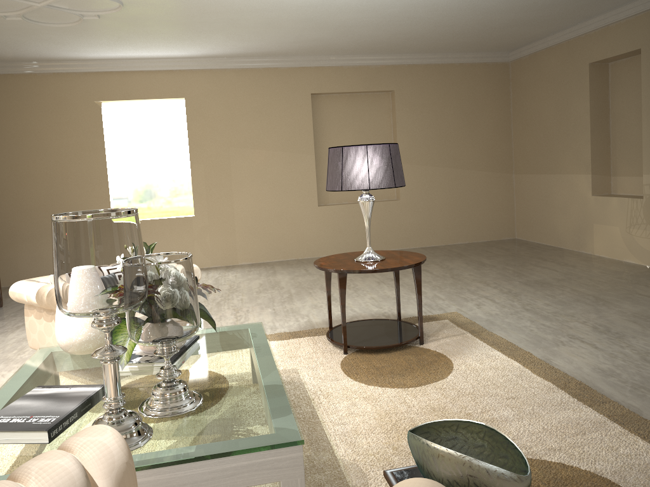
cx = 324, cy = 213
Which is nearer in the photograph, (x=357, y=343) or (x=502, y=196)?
(x=357, y=343)

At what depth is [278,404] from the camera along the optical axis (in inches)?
235

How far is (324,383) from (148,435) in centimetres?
124

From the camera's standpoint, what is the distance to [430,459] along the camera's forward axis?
1.49 meters

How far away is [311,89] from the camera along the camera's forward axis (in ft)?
21.6

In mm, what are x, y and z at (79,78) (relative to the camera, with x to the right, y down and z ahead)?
(-2658, -1455, 6075)

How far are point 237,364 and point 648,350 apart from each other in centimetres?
444

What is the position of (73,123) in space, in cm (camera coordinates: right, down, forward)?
(-272, -97, 610)

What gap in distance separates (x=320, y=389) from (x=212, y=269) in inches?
151

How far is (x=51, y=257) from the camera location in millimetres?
6147

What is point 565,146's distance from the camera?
6116 mm

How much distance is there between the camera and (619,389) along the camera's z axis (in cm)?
253

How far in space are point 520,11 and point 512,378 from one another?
12.0ft

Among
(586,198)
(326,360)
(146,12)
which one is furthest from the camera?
(586,198)

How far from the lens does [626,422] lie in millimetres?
2204

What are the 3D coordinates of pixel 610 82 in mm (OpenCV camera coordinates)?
(2891, -1328, 5682)

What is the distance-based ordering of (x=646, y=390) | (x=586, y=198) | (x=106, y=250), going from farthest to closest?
(x=586, y=198) → (x=646, y=390) → (x=106, y=250)

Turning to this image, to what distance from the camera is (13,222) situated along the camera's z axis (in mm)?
6044

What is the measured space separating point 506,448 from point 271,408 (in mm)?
4845

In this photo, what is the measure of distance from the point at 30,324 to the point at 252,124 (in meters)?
3.83

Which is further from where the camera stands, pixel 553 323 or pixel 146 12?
pixel 146 12

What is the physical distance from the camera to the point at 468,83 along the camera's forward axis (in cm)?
698
